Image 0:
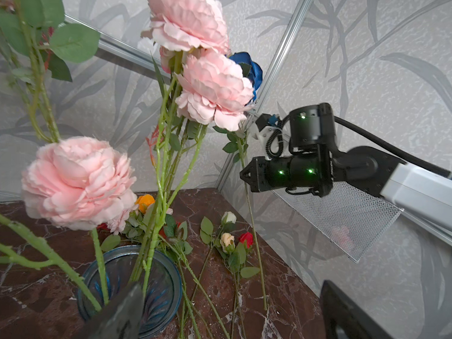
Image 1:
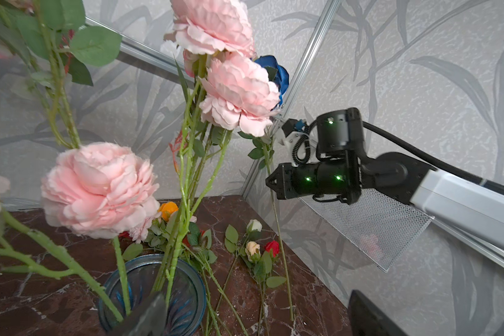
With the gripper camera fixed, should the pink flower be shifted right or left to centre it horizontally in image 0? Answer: Right
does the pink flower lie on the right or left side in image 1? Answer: Left
